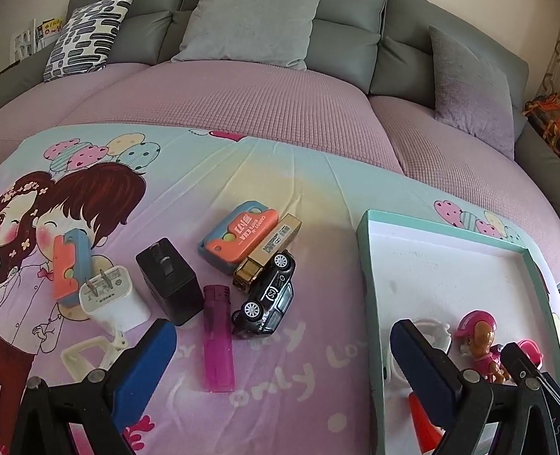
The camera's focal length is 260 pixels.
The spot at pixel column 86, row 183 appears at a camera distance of 24 cm.
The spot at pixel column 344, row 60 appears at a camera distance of 71 cm.
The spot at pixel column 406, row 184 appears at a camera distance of 33 cm.
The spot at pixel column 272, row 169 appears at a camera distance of 30 cm.
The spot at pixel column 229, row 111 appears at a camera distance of 40 cm.
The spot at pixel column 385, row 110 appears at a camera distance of 66 cm.
